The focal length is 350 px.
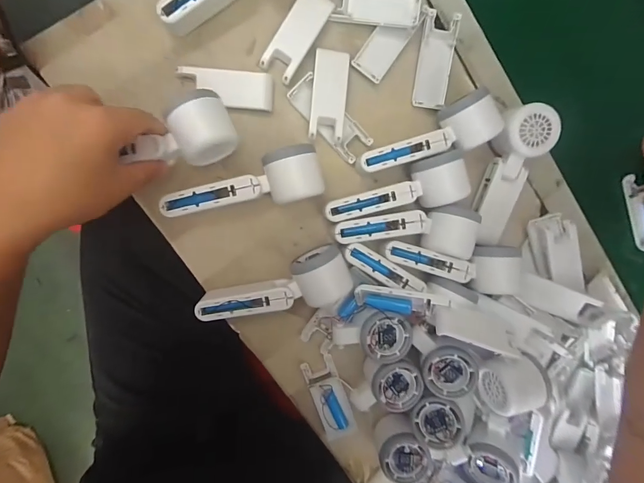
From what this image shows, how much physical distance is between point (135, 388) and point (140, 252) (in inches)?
6.91

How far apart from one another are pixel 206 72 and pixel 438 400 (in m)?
0.439

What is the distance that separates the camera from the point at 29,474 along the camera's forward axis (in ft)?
3.245

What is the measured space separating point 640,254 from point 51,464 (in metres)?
1.530

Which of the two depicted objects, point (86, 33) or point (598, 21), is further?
point (598, 21)

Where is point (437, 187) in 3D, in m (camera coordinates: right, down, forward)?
(0.128, -0.060, 0.382)

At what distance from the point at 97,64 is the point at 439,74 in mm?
380

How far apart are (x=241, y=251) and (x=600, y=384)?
48.2cm

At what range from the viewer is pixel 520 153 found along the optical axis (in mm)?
388

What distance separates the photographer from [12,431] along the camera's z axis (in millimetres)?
1034

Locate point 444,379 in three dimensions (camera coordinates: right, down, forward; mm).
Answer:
(134, 151, 384)

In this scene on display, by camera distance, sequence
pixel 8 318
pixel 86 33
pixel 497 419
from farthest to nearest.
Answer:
pixel 497 419 > pixel 86 33 > pixel 8 318

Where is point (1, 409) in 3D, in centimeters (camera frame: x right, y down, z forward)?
(-94.8, 49.6, 102.8)

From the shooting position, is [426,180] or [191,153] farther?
[426,180]

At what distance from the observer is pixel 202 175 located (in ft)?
1.281

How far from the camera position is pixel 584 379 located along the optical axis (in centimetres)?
46.6

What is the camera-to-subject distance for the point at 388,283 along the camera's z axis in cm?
38.5

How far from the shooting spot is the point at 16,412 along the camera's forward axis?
1046mm

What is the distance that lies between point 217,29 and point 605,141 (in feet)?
2.056

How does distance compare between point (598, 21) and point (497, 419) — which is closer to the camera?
point (497, 419)

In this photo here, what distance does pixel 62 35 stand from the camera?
351 millimetres

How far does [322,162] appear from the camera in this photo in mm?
410

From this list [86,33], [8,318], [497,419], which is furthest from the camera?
[497,419]
